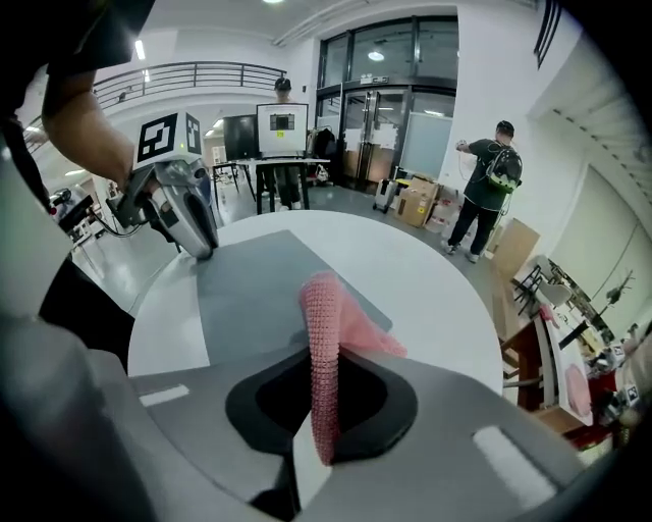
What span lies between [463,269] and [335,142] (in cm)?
407.4

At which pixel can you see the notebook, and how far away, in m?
(260,286), 0.164 m

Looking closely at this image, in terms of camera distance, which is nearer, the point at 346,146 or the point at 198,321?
the point at 198,321

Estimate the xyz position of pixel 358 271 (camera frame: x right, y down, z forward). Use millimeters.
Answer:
(50, 14, 224)

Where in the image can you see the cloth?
(326, 346)

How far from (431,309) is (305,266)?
0.182 m

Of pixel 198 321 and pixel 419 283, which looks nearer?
pixel 198 321

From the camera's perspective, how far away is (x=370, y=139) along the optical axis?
304.3cm

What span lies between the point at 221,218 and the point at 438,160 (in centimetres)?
410.3

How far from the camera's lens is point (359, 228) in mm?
334

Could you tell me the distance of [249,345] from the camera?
0.379ft

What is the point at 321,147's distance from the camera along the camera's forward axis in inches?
132.05

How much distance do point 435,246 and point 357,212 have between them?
135.8 centimetres

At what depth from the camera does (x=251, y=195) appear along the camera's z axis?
2914 mm

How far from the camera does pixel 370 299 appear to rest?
0.186m

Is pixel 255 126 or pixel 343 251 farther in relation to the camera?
pixel 255 126

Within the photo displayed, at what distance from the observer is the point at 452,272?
248 millimetres

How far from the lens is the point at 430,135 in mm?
2194

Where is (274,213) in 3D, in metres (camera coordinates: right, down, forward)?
(-0.122, -0.119, 0.356)
